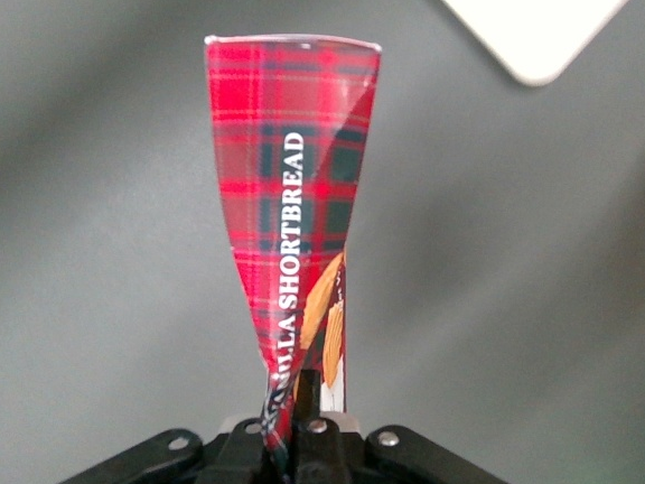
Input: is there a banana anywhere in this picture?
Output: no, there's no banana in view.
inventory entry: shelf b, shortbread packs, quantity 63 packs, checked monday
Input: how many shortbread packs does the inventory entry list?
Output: the entry lists 63 packs.
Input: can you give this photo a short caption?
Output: plaid shortbread pack in a black gripper
Input: Looking at this photo, what's the depth of pixel (5, 430)? Answer in a sentence.
Output: The photo places pixel (5, 430) at a depth of 47.1 cm.
Input: Let me check the distance from the spot at (529, 20) to the red tartan cookie box at (295, 198). Answer in a sentence.
Output: The estimated distance from the red tartan cookie box at (295, 198) to the spot at (529, 20) is 46.7 cm.
Input: i need the depth for the red tartan cookie box at (295, 198)
Answer in a sentence.
Output: In this image, the depth of the red tartan cookie box at (295, 198) is roughly 9.8 cm.
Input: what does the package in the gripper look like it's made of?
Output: it looks like thin, glossy cardboard or a similar wrapper material.
